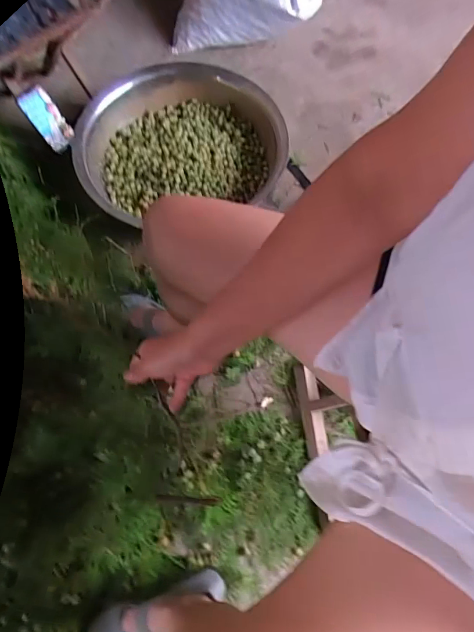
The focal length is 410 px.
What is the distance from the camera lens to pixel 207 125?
0.968m

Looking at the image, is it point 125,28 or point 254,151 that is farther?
point 125,28

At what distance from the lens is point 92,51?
47.63 inches

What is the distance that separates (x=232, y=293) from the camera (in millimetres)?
389

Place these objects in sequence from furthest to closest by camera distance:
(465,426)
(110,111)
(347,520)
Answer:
(110,111)
(347,520)
(465,426)

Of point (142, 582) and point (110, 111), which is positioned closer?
point (142, 582)

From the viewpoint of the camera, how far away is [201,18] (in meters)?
1.078

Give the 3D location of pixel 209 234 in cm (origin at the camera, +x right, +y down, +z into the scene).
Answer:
(-2.9, -8.6, 43.4)

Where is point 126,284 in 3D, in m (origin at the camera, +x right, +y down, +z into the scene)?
(-0.242, -0.069, 0.898)

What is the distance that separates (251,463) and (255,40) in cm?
106.9

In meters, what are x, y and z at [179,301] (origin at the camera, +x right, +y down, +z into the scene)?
(-0.076, -0.019, 0.537)

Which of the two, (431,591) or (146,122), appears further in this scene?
(146,122)

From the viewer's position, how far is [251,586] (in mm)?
718

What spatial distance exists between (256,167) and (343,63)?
1.619 ft

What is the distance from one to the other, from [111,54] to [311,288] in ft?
3.882

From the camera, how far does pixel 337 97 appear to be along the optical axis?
1075mm

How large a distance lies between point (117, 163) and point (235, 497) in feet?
2.474

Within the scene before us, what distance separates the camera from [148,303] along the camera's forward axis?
862 millimetres

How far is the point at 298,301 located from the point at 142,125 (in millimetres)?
778

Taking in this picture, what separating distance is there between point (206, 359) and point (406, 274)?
0.719 feet

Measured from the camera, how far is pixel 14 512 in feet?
2.098

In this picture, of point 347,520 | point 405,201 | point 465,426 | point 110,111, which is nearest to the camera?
point 465,426

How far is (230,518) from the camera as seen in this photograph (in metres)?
0.752
